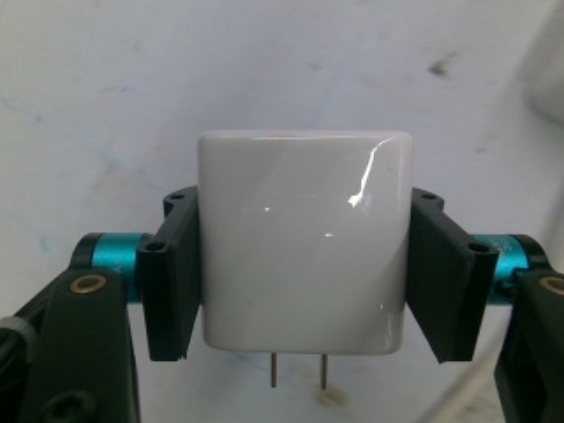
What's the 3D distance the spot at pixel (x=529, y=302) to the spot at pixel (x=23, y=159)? Just about 226 mm.
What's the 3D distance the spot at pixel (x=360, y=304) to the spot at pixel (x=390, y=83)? Just about 131 mm.
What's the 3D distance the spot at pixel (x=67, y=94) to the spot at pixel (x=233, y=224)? Just about 162 mm.
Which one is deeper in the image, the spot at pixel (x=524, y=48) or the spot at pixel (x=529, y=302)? The spot at pixel (x=524, y=48).
